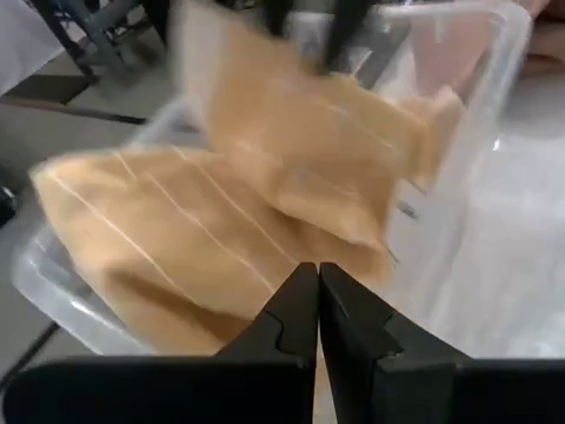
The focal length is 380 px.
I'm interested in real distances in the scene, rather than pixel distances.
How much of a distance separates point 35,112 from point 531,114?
13.071 feet

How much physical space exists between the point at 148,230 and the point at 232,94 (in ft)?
0.238

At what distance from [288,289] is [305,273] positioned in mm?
11

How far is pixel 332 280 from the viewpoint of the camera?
90mm

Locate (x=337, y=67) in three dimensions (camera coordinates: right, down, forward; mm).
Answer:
(23, -61, 162)

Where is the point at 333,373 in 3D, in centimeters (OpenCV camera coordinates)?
(1.2, 3.6, 8.5)

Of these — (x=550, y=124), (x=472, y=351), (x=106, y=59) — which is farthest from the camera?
(x=106, y=59)

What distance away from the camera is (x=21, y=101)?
12.125 feet

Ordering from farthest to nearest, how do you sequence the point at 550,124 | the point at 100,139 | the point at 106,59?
the point at 106,59, the point at 100,139, the point at 550,124

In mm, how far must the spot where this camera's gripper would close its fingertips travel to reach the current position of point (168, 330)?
81

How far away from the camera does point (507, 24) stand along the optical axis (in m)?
0.194

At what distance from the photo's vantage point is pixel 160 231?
171 mm

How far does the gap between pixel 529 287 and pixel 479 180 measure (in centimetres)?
10.4

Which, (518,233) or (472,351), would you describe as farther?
(518,233)

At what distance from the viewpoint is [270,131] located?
0.573ft

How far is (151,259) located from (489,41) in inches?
8.00

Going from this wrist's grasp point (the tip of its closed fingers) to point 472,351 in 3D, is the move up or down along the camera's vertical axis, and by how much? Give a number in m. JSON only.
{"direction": "down", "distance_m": 0.067}

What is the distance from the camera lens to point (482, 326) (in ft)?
0.796

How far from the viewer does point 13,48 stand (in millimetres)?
3536

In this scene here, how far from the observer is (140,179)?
0.601ft

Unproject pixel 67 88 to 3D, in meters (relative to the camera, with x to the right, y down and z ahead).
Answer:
(-1.943, -1.113, 3.450)

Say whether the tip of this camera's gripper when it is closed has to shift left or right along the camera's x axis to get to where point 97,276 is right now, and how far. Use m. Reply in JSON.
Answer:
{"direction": "left", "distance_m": 0.090}

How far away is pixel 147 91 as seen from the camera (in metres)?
2.928

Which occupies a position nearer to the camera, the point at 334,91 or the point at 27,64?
the point at 334,91

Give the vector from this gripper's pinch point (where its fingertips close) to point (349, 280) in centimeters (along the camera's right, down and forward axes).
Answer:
(0.5, -0.4, -1.9)

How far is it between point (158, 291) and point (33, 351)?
6.077ft

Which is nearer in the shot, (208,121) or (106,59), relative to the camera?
(208,121)
